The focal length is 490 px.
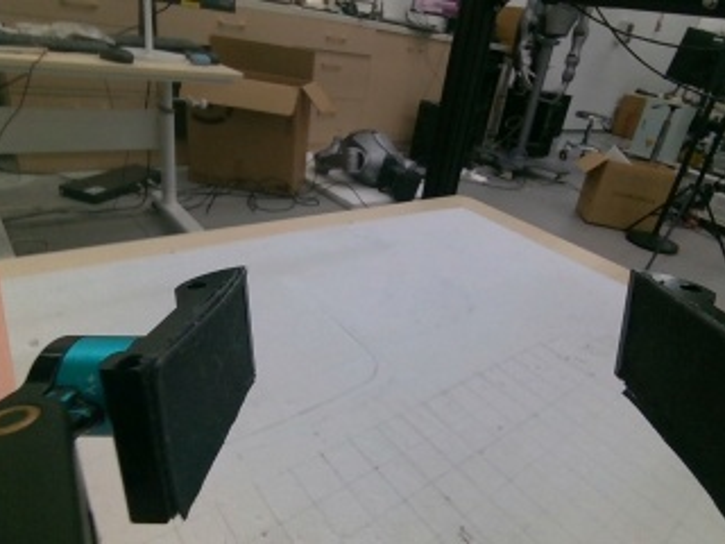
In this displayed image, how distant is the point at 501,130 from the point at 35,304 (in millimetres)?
3717

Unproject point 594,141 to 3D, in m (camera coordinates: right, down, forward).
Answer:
(2.091, -1.172, 4.298)

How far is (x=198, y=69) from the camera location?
1.472m

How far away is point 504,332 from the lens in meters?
0.409

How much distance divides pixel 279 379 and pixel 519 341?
0.660 feet

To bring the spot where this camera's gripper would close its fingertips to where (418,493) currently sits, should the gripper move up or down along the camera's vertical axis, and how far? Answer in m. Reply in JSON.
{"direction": "down", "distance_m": 0.107}

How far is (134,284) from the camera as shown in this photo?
39.3 centimetres

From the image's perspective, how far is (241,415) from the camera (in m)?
0.285

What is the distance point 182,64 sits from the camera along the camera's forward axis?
148.9 cm

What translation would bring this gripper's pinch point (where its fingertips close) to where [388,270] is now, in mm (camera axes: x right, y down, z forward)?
(10, -7, 367)

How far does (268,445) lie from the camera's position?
0.269 meters

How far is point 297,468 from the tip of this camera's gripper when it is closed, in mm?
182

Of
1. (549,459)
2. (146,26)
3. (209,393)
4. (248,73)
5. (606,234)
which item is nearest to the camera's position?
(209,393)

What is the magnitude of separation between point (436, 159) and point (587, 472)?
4.307 ft

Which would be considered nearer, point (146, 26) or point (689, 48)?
point (146, 26)

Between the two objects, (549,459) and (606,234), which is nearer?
(549,459)

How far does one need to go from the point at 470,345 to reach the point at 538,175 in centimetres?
337.4

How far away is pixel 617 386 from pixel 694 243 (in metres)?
2.863

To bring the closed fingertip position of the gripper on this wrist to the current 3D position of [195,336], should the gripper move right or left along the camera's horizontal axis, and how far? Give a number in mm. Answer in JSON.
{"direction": "left", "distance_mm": 41}

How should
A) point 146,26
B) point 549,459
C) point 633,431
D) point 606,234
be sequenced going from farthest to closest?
point 606,234 > point 146,26 > point 633,431 > point 549,459

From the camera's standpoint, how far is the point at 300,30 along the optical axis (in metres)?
2.563

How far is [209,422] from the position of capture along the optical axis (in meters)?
0.080

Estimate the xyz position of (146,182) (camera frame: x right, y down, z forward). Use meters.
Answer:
(-0.932, -0.387, 2.160)

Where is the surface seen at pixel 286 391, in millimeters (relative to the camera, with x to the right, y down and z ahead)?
(-47, 74, 309)

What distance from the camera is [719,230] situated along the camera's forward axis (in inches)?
112.57

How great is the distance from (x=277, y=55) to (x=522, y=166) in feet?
6.303

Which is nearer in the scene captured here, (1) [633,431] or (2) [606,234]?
(1) [633,431]
